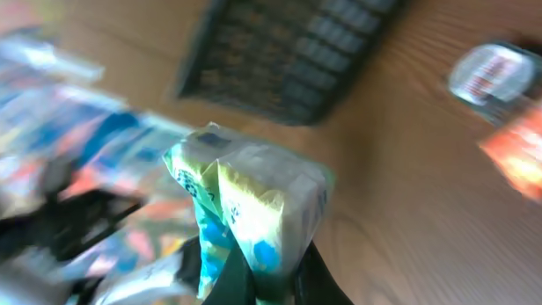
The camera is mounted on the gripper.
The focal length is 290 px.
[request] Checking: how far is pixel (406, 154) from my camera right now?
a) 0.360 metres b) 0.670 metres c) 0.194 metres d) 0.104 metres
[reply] a)
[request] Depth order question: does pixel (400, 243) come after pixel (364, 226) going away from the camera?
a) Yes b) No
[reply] b)
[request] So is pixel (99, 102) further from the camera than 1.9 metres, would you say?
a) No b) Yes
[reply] a)
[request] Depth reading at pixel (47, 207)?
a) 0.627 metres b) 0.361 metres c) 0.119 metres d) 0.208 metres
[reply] b)
